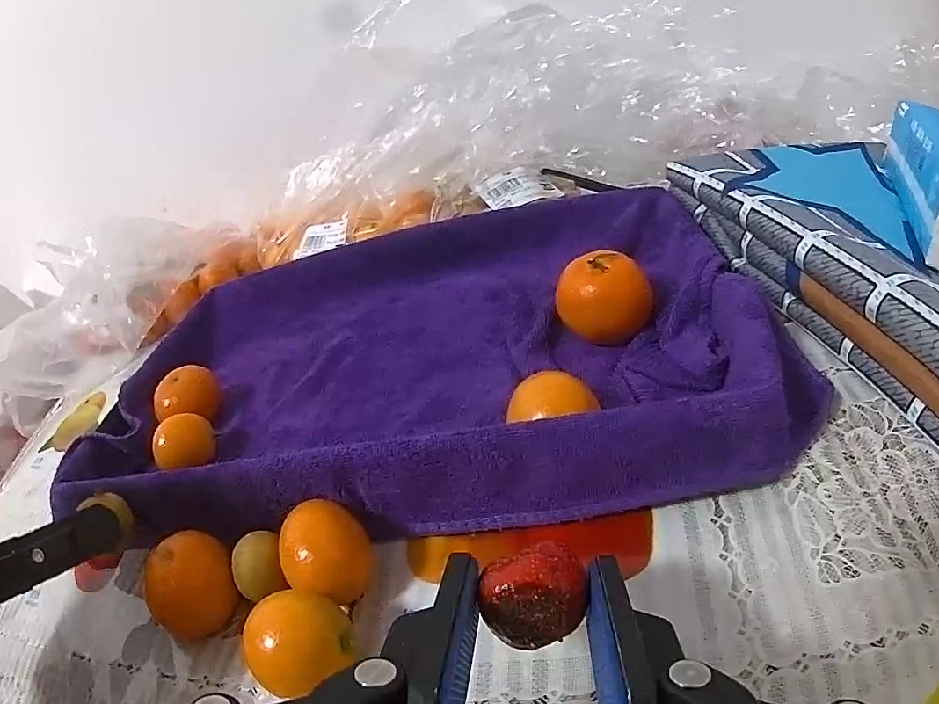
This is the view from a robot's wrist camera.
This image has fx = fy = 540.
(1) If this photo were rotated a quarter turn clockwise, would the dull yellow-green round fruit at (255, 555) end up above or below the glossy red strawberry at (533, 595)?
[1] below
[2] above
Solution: 2
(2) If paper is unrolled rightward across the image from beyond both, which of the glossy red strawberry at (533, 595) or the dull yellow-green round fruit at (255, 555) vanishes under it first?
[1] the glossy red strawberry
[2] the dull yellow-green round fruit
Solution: 2
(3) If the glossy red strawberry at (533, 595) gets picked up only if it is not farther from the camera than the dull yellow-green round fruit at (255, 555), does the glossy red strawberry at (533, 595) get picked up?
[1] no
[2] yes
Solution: 2
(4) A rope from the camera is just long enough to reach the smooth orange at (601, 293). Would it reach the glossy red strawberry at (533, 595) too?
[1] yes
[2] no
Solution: 1
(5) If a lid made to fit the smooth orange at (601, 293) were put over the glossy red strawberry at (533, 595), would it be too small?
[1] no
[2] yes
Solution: 1
